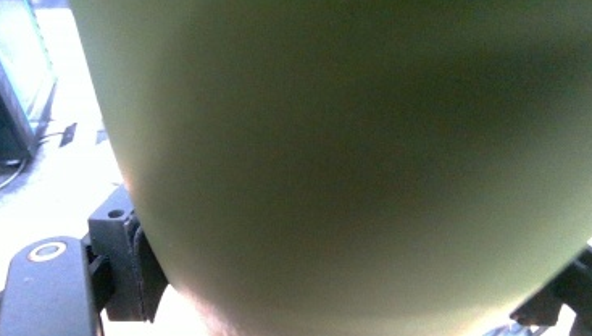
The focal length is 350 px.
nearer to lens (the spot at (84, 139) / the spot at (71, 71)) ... the spot at (84, 139)
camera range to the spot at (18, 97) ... 121 centimeters
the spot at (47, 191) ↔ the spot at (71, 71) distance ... 97 centimeters
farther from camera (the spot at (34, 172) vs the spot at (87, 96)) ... the spot at (87, 96)
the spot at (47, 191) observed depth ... 116 centimeters
